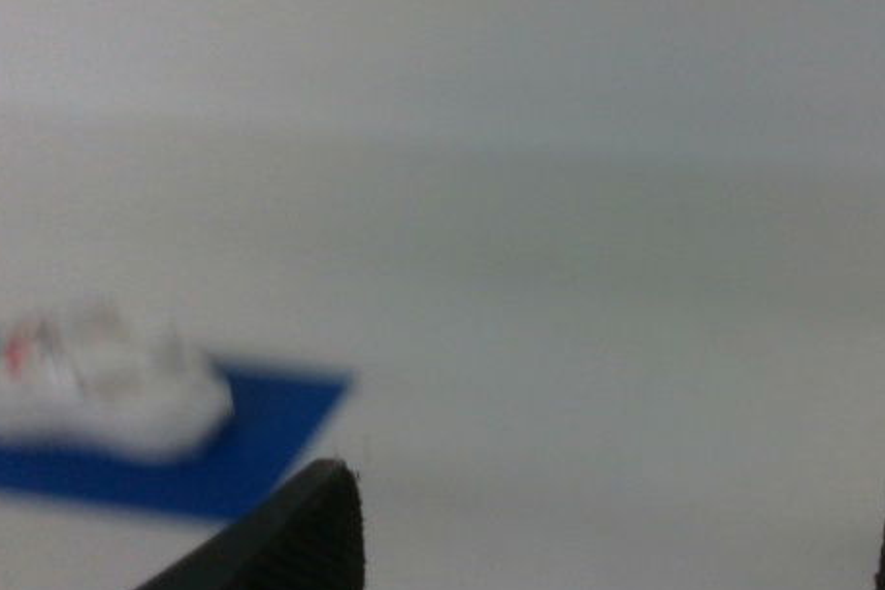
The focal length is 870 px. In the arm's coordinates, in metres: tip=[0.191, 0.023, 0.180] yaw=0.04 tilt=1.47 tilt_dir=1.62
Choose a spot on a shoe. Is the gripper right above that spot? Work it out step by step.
Shoe: at (86, 396)
Spot straight below the gripper: below the picture
Offset right in the picture ~ -0.216 m
Offset up in the picture ~ 0.212 m
Picture right, in the arm's axes = (cos(yaw), sin(yaw)) = (cos(0.04), sin(0.04)) = (0.999, 0.040)
Picture up, in the arm's axes = (-sin(yaw), cos(yaw)) = (-0.040, 0.999)
Move = offset right * picture right + offset up * picture up = -0.216 * (0.999, 0.040) + 0.212 * (-0.040, 0.999) = (-0.224, 0.203) m
Target = tip + move = (0.191, 0.023) + (-0.224, 0.203) = (-0.033, 0.226) m
Length of the move = sqrt((-0.224)**2 + 0.203**2) = 0.302 m
Lined up (within 0.02 m)? 0.302 >= 0.02, so no
